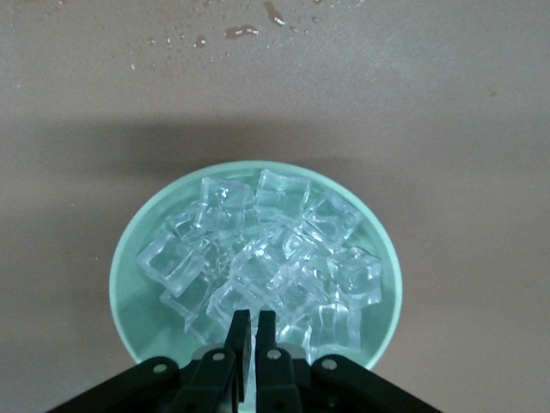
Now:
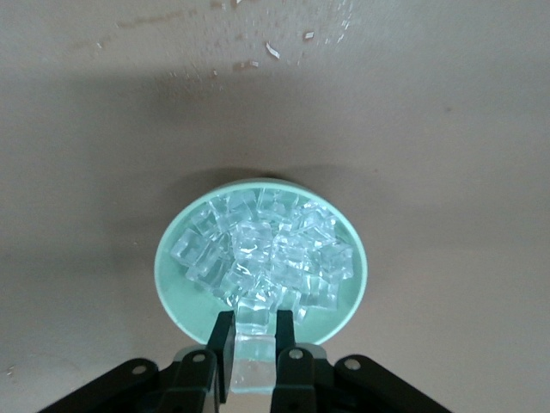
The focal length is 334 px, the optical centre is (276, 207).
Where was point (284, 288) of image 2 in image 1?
[289, 322]
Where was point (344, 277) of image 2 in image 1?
[369, 302]
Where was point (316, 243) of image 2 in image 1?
[333, 254]
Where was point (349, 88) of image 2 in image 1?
[370, 61]
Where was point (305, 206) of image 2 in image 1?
[317, 202]
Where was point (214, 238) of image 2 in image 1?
[197, 247]
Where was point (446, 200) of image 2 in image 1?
[492, 207]
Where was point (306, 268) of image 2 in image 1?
[316, 292]
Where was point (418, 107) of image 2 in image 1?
[456, 86]
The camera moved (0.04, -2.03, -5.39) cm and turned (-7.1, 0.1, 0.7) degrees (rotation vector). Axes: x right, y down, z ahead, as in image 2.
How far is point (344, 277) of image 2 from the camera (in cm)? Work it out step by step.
In image 1: (369, 302)
Lens distortion: small
With the camera's turn undone = (369, 302) rotated by (7.1, -0.1, -0.7) degrees = (367, 257)
Shift in x = 367 - 344 = 23 px
Pixels from centre = 367 - 276 = 91 px
Depth = (focal length · move right - pixels from centre · move ahead) / shift = (334 · 0.04 - 91 · (-5.39)) / 23 = (13.36 - (-490.49)) / 23 = 503.85 / 23 = 21.9 cm
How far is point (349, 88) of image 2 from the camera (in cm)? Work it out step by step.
In image 1: (370, 61)
Lens distortion: small
With the camera's turn undone = (370, 61) rotated by (7.1, -0.1, -0.7) degrees = (373, 7)
Shift in y = 7 - 88 = -81 px
Pixels from centre = 7 - 207 = -200 px
Depth = (focal length · move down - pixels from centre · move ahead) / shift = (334 · (-2.03) - (-200) · (-5.39)) / (-81) = (-678.02 - 1078) / (-81) = -1756.02 / (-81) = 21.7 cm
